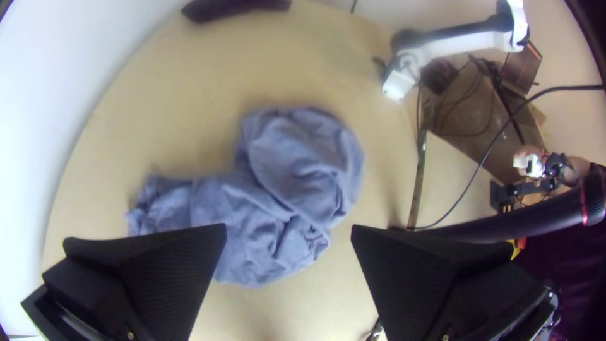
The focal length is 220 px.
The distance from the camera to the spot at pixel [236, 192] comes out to 0.29 meters.
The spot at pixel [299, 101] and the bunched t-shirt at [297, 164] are 0.15 meters apart.
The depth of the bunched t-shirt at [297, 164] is 0.32 meters.
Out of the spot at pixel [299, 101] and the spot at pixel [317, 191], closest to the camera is the spot at pixel [317, 191].
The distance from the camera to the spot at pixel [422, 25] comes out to 0.88 meters.
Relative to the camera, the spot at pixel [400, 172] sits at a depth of 0.37 meters.
